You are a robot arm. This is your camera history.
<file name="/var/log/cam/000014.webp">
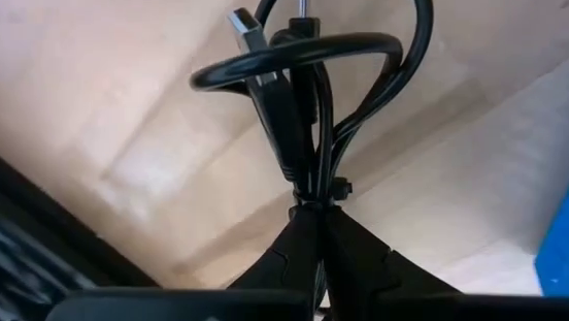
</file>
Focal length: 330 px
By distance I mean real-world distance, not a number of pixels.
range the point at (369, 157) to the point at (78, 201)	120 millimetres
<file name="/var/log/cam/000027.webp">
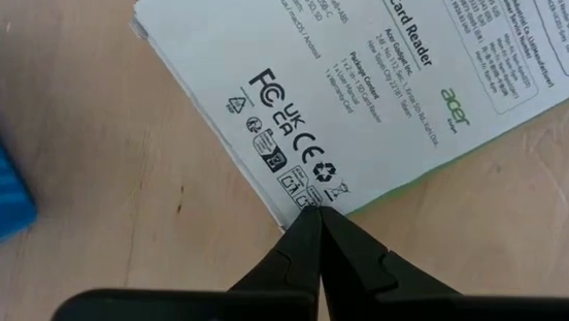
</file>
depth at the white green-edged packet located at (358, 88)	86 millimetres
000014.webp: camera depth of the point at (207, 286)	150 millimetres
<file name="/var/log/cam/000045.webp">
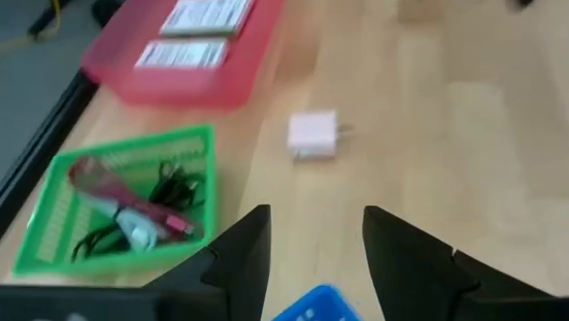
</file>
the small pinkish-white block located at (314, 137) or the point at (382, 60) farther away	the point at (382, 60)
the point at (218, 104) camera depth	370 millimetres
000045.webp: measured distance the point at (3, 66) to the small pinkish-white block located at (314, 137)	2685 millimetres
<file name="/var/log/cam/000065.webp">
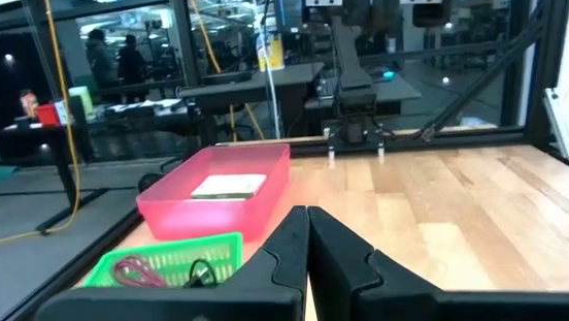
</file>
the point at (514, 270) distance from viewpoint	346 millimetres
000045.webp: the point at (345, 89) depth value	365 millimetres
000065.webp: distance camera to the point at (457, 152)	697 millimetres
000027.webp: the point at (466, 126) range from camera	87 millimetres
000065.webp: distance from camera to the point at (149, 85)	3351 millimetres
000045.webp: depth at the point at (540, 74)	335 millimetres
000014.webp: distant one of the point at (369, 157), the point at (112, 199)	the point at (112, 199)
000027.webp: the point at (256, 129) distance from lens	90 millimetres
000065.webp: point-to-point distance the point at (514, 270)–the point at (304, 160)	466 millimetres
